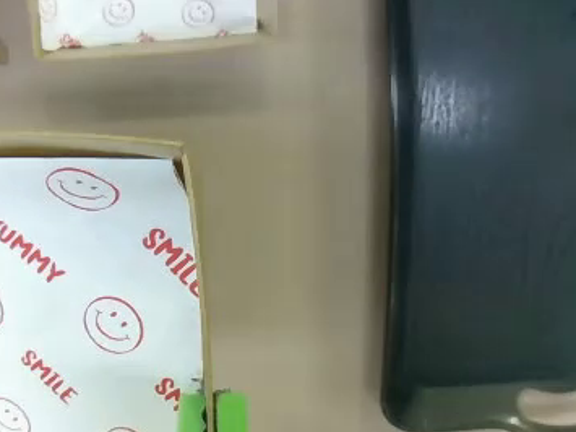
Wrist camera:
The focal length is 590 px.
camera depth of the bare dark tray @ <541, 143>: 34 centimetres
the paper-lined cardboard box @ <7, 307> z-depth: 14 centimetres
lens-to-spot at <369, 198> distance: 35 centimetres
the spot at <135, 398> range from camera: 15 centimetres
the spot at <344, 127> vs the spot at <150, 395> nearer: the spot at <150, 395>
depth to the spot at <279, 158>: 34 centimetres
